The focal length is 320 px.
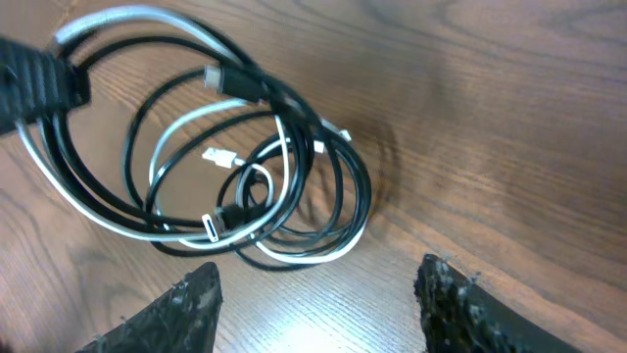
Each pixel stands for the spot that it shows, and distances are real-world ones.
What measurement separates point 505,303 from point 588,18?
0.251m

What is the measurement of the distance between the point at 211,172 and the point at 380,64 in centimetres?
23.5

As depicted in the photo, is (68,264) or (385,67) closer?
(385,67)

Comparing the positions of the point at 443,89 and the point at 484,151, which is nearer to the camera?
the point at 484,151

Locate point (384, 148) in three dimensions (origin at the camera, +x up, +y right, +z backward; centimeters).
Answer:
(2.6, 7.2, -31.0)

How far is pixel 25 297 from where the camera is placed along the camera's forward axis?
466 millimetres

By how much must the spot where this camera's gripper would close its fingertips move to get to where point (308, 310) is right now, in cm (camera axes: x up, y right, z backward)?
(-8.9, -0.2, -19.5)

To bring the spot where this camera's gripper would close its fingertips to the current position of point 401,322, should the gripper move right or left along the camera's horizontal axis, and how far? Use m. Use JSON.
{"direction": "right", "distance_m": 0.074}

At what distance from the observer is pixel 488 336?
0.195 ft

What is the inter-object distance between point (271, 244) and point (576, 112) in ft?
0.949

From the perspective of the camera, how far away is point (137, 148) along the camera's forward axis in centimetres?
46.6

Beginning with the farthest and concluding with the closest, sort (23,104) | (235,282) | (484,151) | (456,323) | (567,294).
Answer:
(235,282)
(484,151)
(567,294)
(23,104)
(456,323)

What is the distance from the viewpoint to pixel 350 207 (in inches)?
12.00

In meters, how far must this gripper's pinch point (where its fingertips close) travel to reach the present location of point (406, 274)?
0.195

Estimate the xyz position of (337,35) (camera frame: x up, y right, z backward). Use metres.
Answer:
(0.166, 0.032, -0.379)

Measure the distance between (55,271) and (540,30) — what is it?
66.2 centimetres

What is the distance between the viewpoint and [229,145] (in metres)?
0.392

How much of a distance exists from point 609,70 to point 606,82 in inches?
0.45

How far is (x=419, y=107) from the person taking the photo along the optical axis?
0.308 metres

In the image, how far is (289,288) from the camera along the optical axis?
0.304 m

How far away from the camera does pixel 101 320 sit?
1.279 ft

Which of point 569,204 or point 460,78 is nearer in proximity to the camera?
point 569,204

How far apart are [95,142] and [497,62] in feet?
1.882

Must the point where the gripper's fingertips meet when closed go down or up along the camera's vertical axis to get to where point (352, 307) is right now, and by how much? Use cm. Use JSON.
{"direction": "down", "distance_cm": 8.0}

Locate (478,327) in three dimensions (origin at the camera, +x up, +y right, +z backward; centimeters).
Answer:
(-3.0, 3.3, -6.2)

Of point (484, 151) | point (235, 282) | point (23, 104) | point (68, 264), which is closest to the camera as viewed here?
point (23, 104)

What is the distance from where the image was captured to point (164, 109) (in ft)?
1.543
